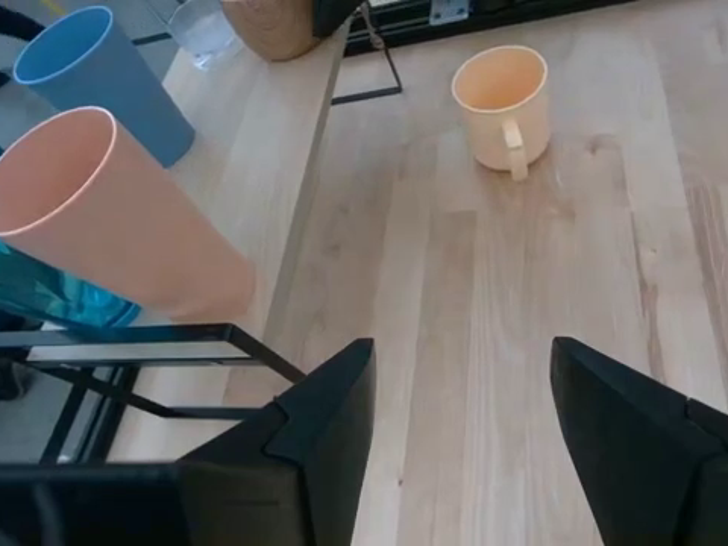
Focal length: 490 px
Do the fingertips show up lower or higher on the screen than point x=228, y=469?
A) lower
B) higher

B

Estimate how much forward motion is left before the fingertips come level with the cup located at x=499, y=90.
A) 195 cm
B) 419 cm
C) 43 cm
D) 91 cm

C

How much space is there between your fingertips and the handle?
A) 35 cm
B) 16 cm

A

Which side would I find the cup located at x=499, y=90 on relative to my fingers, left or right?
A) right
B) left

A

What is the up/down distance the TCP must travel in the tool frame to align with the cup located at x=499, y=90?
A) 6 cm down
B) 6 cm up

B

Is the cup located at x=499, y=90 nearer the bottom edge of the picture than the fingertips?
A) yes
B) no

B

